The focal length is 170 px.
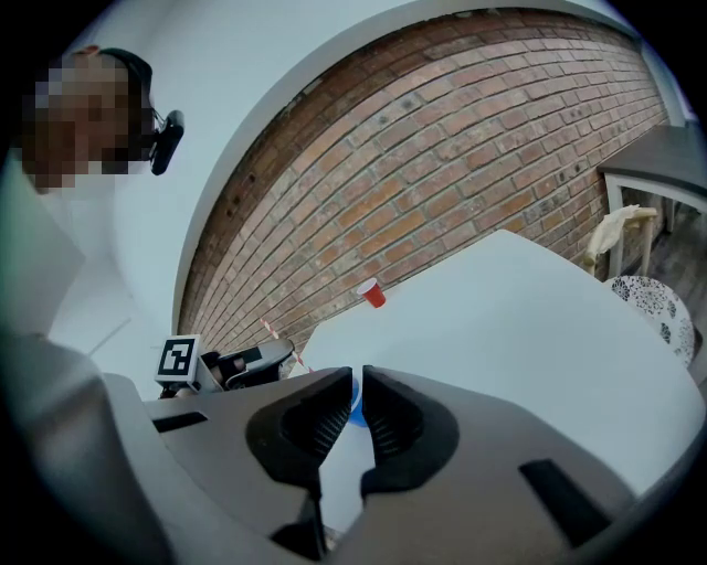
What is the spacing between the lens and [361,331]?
1.678 feet

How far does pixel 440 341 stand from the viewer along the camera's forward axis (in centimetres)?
30.0

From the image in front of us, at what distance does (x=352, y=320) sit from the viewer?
2.000 ft

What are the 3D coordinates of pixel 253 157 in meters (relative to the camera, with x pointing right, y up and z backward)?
(-0.390, 0.477, -0.485)

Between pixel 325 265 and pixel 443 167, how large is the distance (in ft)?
1.740

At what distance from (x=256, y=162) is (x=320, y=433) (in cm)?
77.0

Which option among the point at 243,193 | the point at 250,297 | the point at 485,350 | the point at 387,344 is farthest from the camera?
the point at 250,297

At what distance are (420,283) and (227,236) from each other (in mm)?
871

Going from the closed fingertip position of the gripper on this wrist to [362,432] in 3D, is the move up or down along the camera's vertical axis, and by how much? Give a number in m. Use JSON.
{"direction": "down", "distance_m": 0.209}

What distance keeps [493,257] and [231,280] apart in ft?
3.741

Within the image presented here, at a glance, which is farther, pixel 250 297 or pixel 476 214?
pixel 250 297

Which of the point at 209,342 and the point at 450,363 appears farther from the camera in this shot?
the point at 209,342

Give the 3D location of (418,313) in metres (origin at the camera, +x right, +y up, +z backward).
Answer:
(0.160, -0.082, -0.411)

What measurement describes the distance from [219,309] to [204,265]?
0.336 m

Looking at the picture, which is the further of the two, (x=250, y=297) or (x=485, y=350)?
(x=250, y=297)

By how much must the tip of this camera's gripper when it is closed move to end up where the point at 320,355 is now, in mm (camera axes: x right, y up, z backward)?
(-114, -201, -434)

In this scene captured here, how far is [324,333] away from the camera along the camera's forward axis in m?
0.667

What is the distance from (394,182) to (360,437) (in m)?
0.635

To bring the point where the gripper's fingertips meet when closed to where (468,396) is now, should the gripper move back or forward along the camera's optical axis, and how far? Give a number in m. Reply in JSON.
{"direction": "back", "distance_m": 0.048}

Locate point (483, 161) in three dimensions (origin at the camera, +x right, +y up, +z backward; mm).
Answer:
(393, 374, -371)

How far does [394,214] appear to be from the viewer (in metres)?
0.508

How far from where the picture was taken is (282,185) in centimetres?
52.6

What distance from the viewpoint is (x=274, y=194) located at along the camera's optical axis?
54.5 cm

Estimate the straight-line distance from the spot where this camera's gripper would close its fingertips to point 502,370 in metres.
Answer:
0.242

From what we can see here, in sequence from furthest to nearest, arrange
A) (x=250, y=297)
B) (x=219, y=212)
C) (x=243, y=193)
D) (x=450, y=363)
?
(x=250, y=297)
(x=219, y=212)
(x=243, y=193)
(x=450, y=363)

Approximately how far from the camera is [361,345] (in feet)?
1.484

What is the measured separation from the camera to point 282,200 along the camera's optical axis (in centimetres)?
55.0
